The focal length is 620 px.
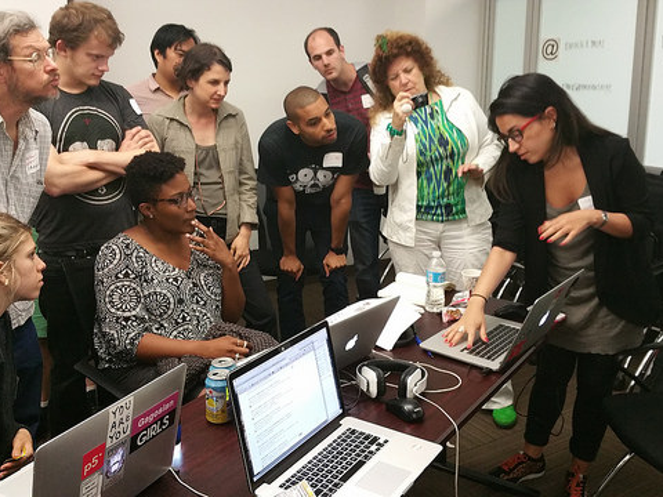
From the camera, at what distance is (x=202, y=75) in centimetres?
272

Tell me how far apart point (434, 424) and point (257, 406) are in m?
0.51

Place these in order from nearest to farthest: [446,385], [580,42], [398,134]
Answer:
[446,385] < [398,134] < [580,42]

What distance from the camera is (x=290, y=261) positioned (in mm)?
3204

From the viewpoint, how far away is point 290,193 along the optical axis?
10.0ft

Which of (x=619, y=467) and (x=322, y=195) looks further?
(x=322, y=195)

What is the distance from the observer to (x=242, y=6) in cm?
455

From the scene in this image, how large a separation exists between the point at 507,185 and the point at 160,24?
9.86ft

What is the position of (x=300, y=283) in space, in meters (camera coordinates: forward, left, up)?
(3.31, 0.16, -0.19)

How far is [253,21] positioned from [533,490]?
12.2 ft

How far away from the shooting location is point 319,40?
361cm

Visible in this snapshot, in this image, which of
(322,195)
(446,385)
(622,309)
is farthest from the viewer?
(322,195)

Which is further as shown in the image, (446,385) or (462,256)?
(462,256)

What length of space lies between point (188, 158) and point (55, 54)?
65 cm

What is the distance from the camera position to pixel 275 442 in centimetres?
134

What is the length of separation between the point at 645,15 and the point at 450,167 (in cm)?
269

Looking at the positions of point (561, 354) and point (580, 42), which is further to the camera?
point (580, 42)

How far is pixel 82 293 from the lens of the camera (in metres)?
2.05

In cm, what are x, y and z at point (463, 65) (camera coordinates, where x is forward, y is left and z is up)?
(569, -122, 169)

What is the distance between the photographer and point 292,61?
484 centimetres

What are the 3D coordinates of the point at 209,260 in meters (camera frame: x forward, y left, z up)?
(2.29, 0.45, -0.04)

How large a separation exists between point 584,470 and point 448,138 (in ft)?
4.68

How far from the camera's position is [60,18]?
2.31 m
